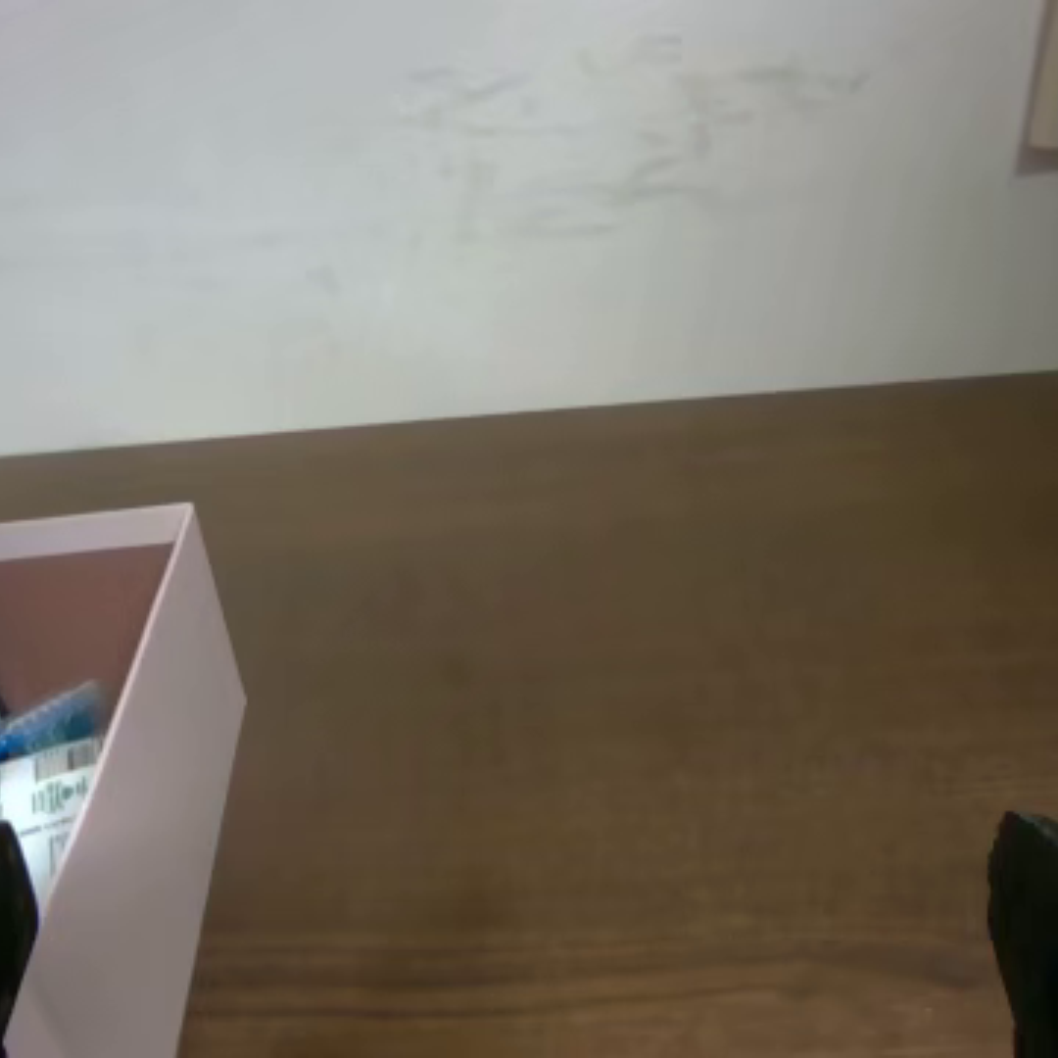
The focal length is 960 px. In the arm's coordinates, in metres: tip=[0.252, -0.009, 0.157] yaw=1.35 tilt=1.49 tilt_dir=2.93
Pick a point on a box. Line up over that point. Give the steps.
Box: at (86, 589)
Spot straight below the gripper: below the image
Offset right in the image ≈ -0.157 m
Offset up in the image ≈ 0.226 m
Image right, in the arm's axes = (cos(yaw), sin(yaw)) = (cos(1.35), sin(1.35)) = (0.219, 0.976)
Image up, in the arm's axes = (-sin(yaw), cos(yaw)) = (-0.976, 0.219)
Move = offset right × image right + offset up × image up = -0.157 × (0.219, 0.976) + 0.226 × (-0.976, 0.219) = (-0.255, -0.104) m
Target = tip + move = (0.252, -0.009) + (-0.255, -0.104) = (-0.003, -0.113) m
Distance to move = √((-0.255)² + (-0.104)²) = 0.275 m
Already lined up (within 0.02 m)? 0.275 ≥ 0.02, so no
